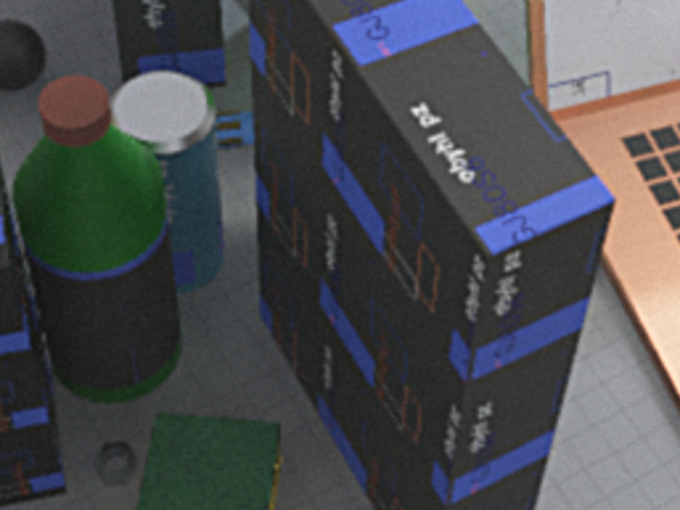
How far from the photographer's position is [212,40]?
0.941m

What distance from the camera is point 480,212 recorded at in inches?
21.70

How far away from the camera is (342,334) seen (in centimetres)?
74.4

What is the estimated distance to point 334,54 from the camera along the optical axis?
0.603 m

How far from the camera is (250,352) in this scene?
2.853 feet

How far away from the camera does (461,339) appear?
23.49 inches

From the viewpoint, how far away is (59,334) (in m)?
0.806

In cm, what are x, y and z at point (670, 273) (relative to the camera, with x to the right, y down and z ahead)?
(18.9, 1.1, 88.9)

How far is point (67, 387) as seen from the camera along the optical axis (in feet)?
2.797

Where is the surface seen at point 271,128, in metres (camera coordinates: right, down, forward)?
(-0.031, -0.058, 0.720)

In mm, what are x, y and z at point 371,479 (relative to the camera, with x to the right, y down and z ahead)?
(16, 112, 798)

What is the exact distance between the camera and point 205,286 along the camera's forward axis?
88.9 cm
